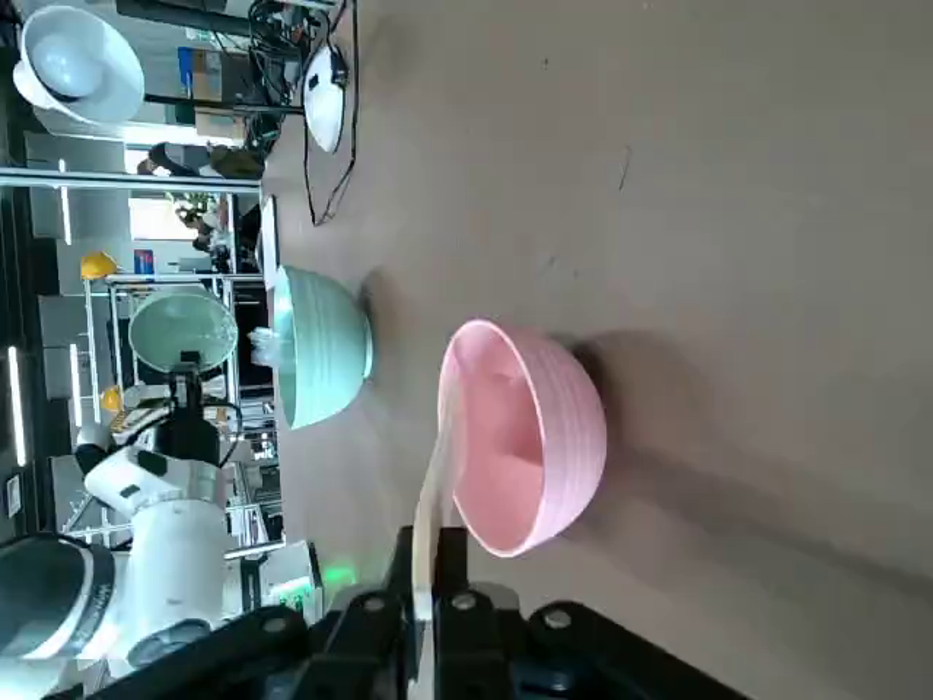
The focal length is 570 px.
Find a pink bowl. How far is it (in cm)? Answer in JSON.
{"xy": [526, 465], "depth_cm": 32.7}
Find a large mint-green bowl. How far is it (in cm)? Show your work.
Location: (318, 321)
Opposite edges: (317, 274), (331, 415)
Size in pixels = √((331 − 317)² + (415 − 274)²) = 142 px
True size ≈ 16.3 cm
Depth = focal length × true size ÷ size in pixels = 570 × 16.3 ÷ 142 = 65.4 cm
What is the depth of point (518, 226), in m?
0.36
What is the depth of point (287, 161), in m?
1.23
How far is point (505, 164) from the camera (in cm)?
36.7
